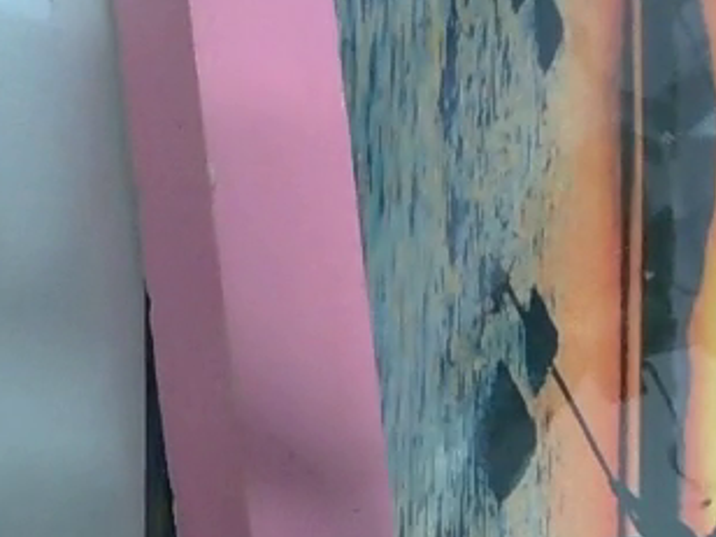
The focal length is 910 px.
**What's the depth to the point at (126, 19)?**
~11.0 centimetres.

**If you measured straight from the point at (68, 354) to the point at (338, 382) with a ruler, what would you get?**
~3.5 centimetres.

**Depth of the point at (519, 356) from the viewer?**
~15.6 centimetres.

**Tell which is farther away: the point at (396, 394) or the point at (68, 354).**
The point at (396, 394).

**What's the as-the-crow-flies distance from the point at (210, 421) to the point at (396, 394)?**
~4.3 centimetres.

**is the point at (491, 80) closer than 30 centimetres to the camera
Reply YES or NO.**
YES.

